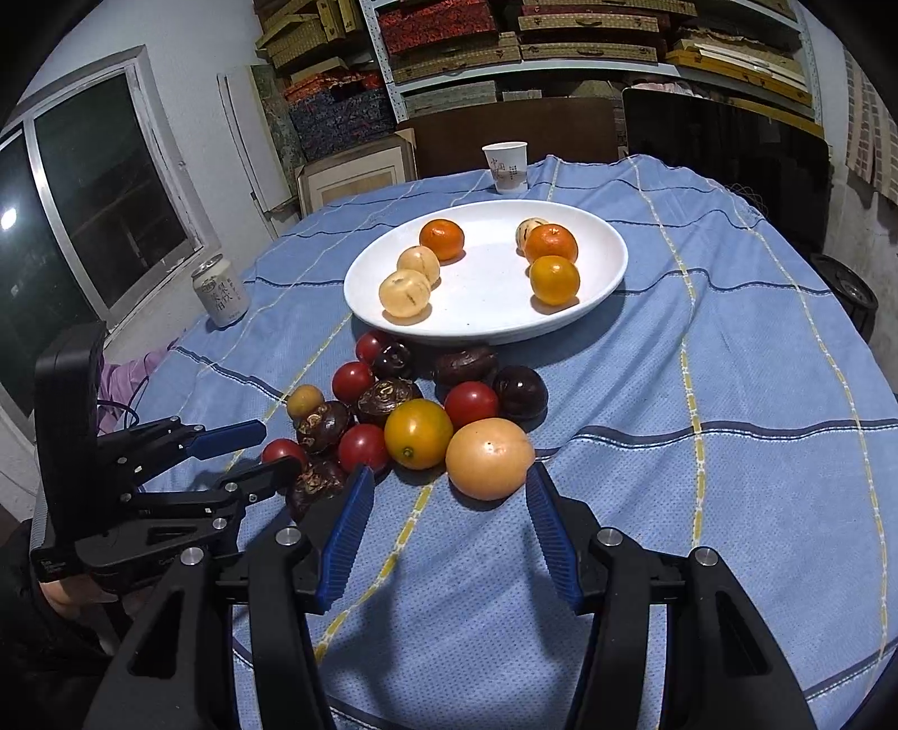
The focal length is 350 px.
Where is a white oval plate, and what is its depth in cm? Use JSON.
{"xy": [606, 236], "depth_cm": 27.7}
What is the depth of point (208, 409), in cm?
27.6
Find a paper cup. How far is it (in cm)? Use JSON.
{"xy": [507, 167], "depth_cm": 46.2}
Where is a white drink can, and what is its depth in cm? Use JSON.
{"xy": [220, 291], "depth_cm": 36.4}
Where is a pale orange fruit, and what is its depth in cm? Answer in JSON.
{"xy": [489, 458], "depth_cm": 15.7}
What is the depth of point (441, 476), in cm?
18.4
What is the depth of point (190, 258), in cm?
108.8
